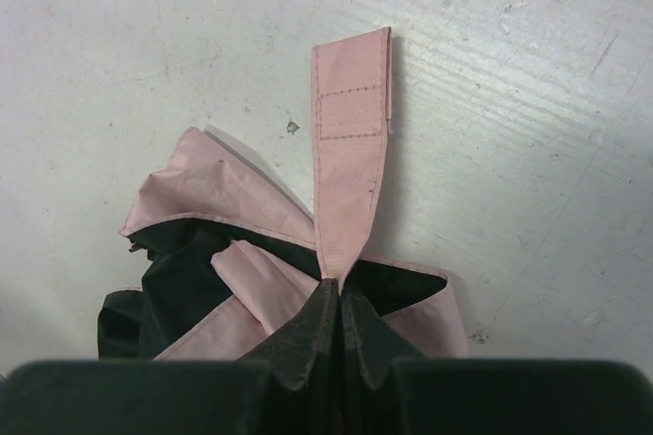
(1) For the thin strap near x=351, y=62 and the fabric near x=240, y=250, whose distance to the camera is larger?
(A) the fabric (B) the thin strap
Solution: (A)
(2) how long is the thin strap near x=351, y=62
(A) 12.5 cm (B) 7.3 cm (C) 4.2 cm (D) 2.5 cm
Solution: (B)
